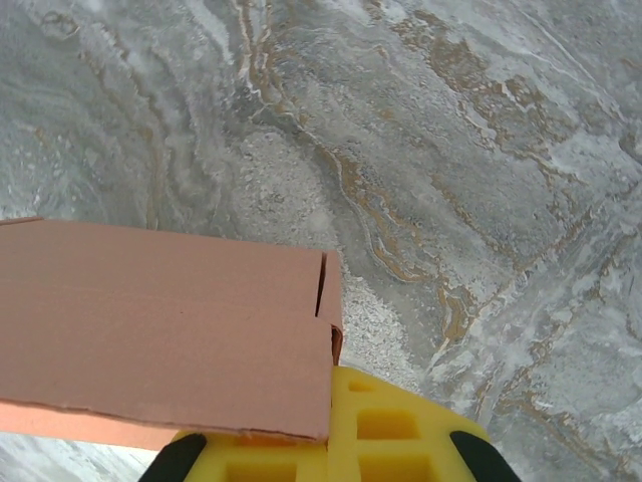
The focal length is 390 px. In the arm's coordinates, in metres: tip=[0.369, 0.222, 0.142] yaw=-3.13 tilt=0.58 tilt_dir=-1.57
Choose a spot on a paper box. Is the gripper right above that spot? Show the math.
Paper box: at (141, 335)
Where the gripper would land: (324, 337)
Offset right in the image ~ -0.039 m
Offset up in the image ~ 0.014 m
Image right, in the arm's axes = (cos(yaw), sin(yaw)) = (cos(-3.13), sin(-3.13)) = (-1.000, -0.012)
Image up, in the arm's axes = (-sin(yaw), cos(yaw)) = (0.012, -1.000)
Move = offset right * image right + offset up * image up = -0.039 * (-1.000, -0.012) + 0.014 * (0.012, -1.000) = (0.039, -0.014) m
Target = tip + move = (0.369, 0.222) + (0.039, -0.014) = (0.408, 0.208) m
Distance to move = sqrt(0.039**2 + (-0.014)**2) = 0.041 m
Lined up (within 0.02 m)? 0.041 >= 0.02, so no
